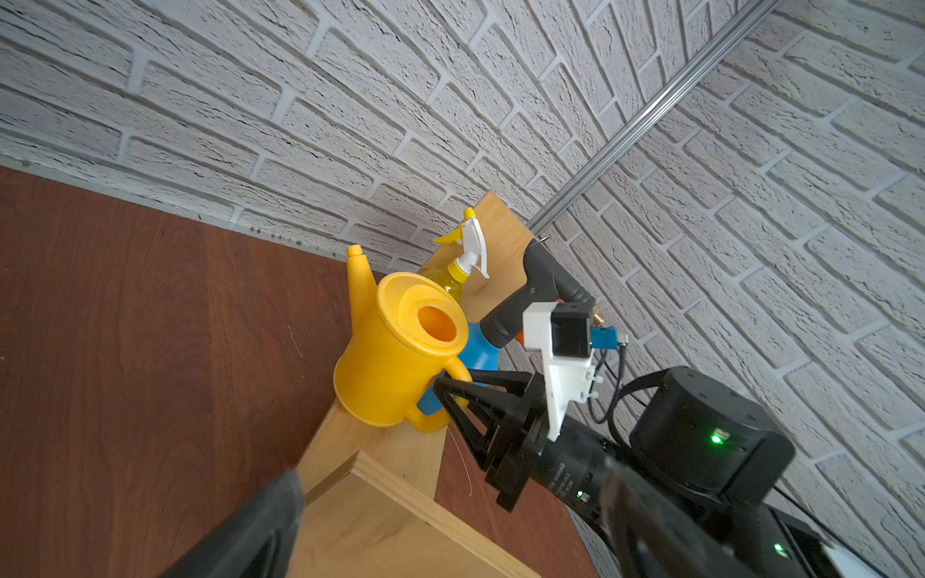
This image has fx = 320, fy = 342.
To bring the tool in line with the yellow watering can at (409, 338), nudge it left.
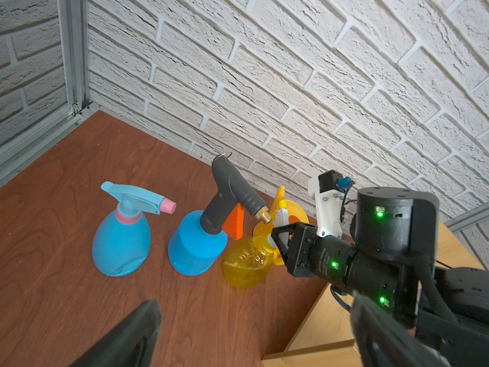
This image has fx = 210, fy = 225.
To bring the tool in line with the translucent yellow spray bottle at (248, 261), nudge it left.
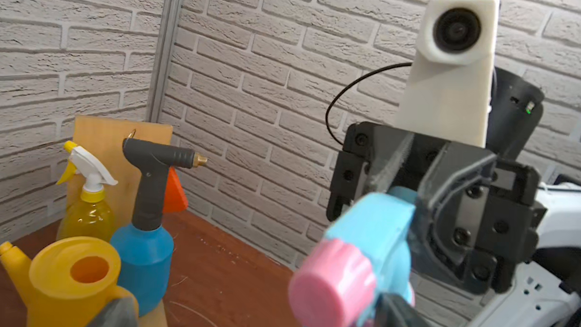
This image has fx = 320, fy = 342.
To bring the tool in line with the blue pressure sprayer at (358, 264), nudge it right.
